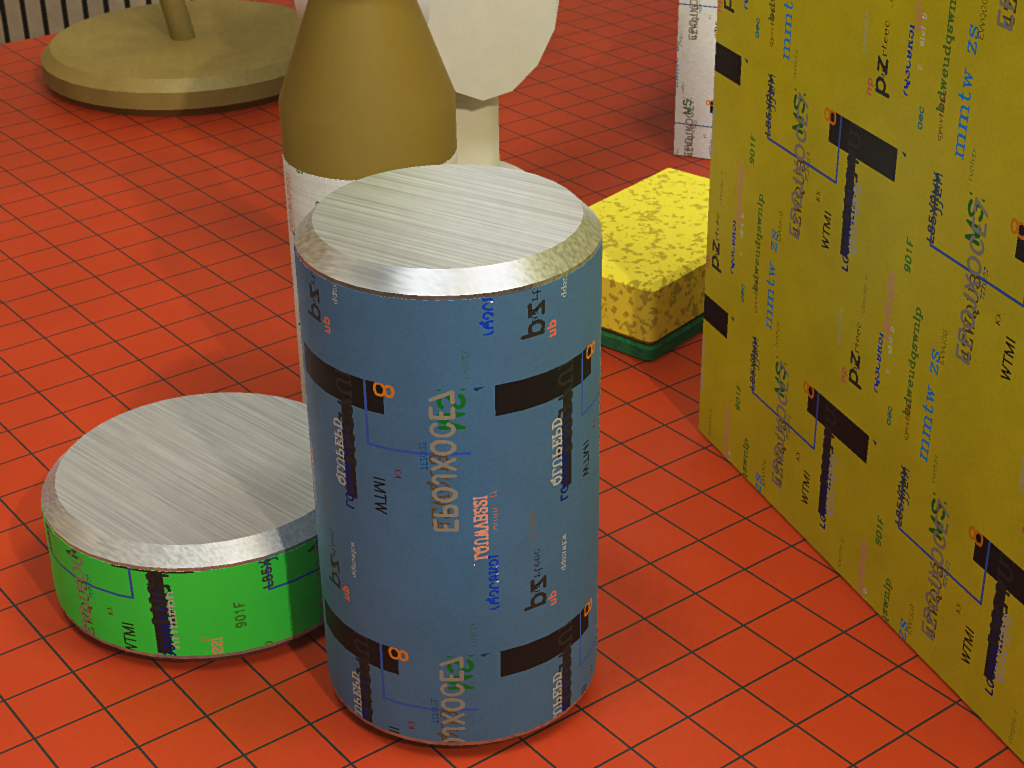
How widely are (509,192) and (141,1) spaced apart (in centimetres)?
298.9

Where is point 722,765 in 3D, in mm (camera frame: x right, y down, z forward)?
(48, 87, 388)

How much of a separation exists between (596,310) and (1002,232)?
0.087 metres

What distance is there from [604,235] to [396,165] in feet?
0.476

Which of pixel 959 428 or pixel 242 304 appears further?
pixel 242 304

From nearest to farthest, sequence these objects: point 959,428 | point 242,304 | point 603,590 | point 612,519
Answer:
point 959,428 < point 603,590 < point 612,519 < point 242,304

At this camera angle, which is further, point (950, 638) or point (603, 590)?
point (603, 590)

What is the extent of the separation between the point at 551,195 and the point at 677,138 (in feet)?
1.212

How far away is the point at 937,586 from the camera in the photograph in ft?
1.336

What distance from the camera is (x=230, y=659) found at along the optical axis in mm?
425

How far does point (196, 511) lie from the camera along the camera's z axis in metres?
0.421

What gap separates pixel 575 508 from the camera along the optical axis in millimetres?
375

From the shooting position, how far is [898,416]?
410 millimetres

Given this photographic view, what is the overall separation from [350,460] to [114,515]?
88mm

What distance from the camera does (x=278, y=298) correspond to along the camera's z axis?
611 millimetres

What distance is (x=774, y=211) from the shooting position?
450 mm

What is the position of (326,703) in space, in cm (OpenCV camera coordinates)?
(-4.5, 7.7, 40.9)

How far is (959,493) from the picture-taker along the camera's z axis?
39.1 centimetres

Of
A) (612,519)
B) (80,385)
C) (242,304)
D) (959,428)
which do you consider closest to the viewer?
(959,428)

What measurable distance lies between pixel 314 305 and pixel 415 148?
115 mm

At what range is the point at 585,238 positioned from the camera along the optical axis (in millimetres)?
354

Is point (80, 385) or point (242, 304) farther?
point (242, 304)

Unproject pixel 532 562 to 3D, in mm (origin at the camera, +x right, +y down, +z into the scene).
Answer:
(4, 39, 371)
